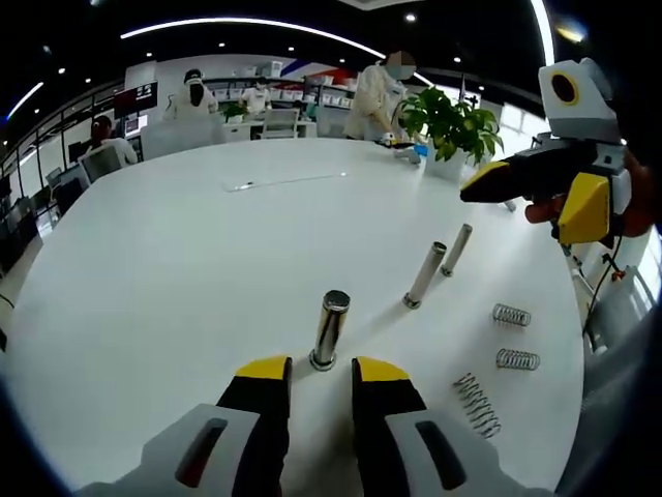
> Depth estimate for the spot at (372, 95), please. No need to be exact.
~109 cm
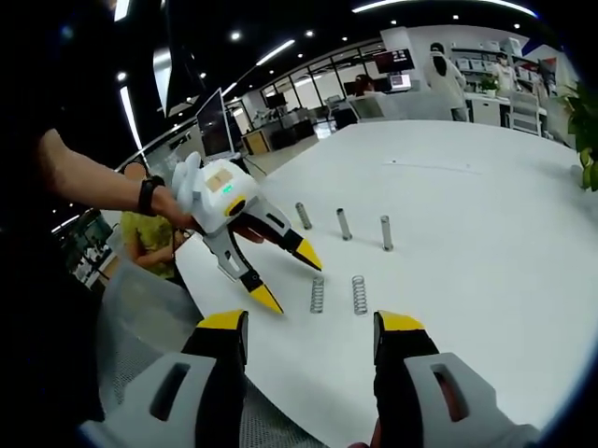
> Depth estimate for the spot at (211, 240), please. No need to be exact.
~21 cm
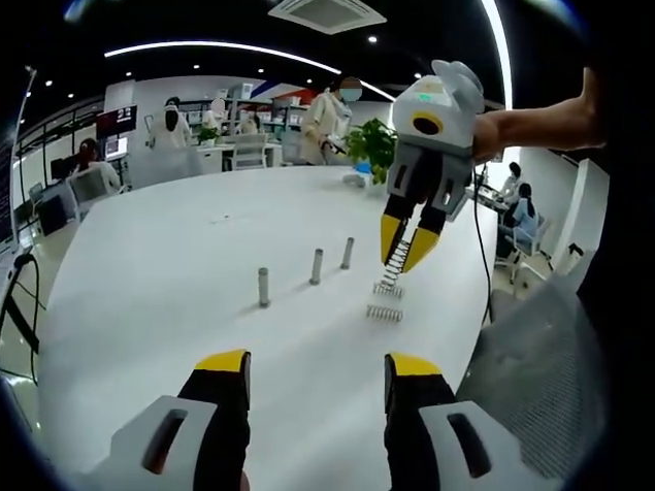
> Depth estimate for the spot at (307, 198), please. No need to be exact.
~74 cm
